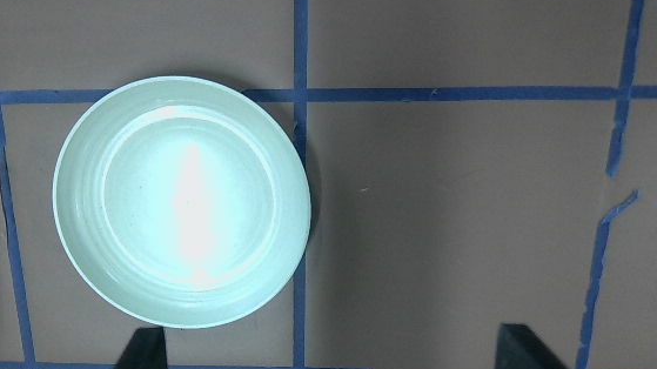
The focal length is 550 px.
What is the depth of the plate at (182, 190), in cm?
42.1
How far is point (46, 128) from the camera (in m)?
0.429
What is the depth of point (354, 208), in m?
0.435
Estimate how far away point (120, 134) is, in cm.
41.8
